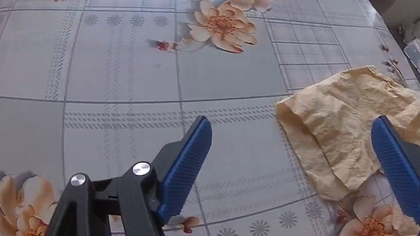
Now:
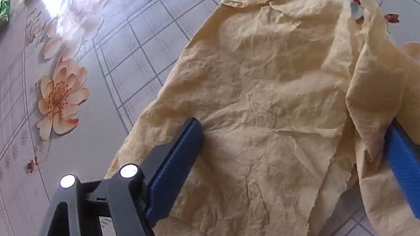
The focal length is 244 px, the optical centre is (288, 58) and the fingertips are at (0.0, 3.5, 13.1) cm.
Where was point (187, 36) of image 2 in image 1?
[325, 57]
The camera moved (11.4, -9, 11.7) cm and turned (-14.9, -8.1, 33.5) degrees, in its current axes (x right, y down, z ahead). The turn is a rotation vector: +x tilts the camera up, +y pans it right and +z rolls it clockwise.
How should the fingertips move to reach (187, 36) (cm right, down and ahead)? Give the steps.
In image 1: (325, 57)
Lens distortion: small
Corrected for the turn = (325, 57) rotated by (14.9, 8.1, -33.5) degrees = (336, -38)
Parallax in x = 336 - 187 = 149 px
Pixels from centre = 336 - 288 = 48 px
Depth = (focal length · move right - pixels from centre · move ahead) / parallax = (244 · 11.4 - 48 · 11.7) / 149 = (2781.6 - 561.6) / 149 = 2220 / 149 = 14.9 cm
Right of the camera ≈ -6.6 cm
Down from the camera ≈ -1.4 cm
Offset = (right, down, depth) - fingertips = (-6.6, -1.4, 14.9) - (0.0, 3.5, 13.1) = (-6.6, -4.9, 1.8) cm
Between the fingers? no
